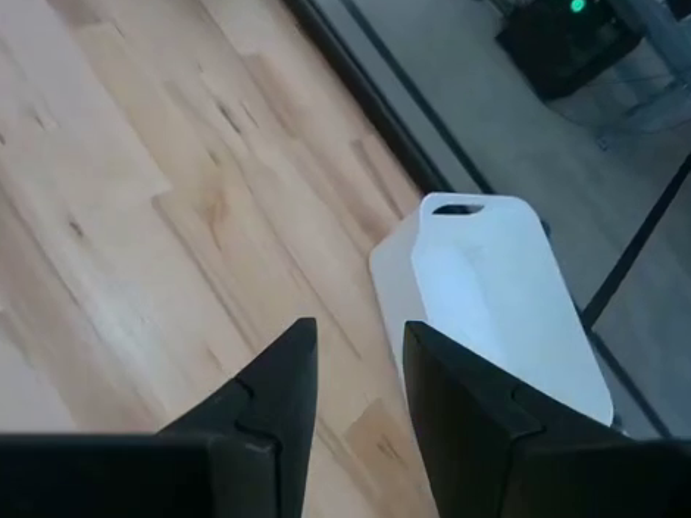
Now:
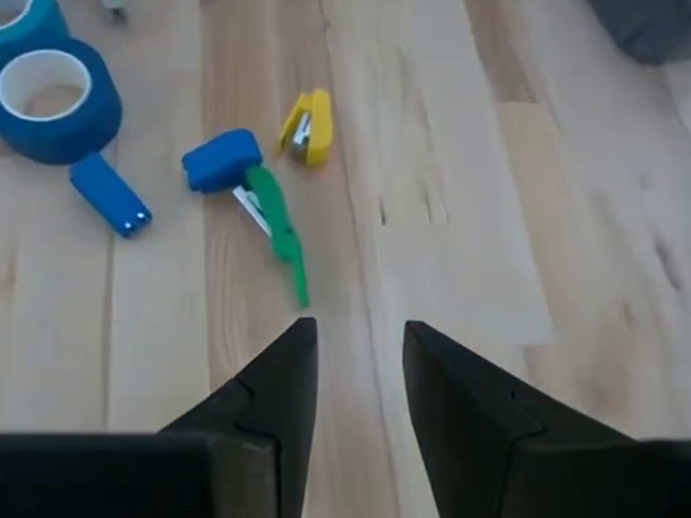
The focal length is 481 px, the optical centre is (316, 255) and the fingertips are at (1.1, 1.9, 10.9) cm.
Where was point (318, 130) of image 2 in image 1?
out of view
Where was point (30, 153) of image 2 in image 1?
out of view
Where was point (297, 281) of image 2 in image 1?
out of view
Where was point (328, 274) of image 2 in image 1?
out of view
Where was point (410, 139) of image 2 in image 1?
[1, 72]
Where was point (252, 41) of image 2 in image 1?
out of view
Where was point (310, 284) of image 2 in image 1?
out of view
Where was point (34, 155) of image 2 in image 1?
out of view
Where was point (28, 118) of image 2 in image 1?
out of view
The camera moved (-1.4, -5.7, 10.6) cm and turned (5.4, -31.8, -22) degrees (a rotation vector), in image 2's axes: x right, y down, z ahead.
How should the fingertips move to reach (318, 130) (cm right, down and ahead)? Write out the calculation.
Same point in image 1: out of view, so can't triangulate
Depth ≈ 25.4 cm
Right of the camera = (x − centre x) × depth ÷ focal length = (318 − 316) × 25.4 ÷ 481 = 0.1 cm
Down from the camera = (y − centre y) × depth ÷ focal length = (130 − 255) × 25.4 ÷ 481 = -6.6 cm
From the fingertips = (right, down, depth) − fingertips = (0.1, -6.6, 25.4) − (1.1, 1.9, 10.9) = (-1.0, -8.5, 14.5) cm
Between the fingers? no
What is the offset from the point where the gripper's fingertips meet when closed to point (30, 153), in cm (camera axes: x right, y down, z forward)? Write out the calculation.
Same point in image 1: out of view, so can't triangulate
Depth ≈ 23.8 cm
Right of the camera ≈ -14.3 cm
Down from the camera ≈ -5.1 cm
From the fingertips = (right, down, depth) − fingertips = (-14.3, -5.1, 23.8) − (1.1, 1.9, 10.9) = (-15.4, -7.0, 12.9) cm
Between the fingers? no
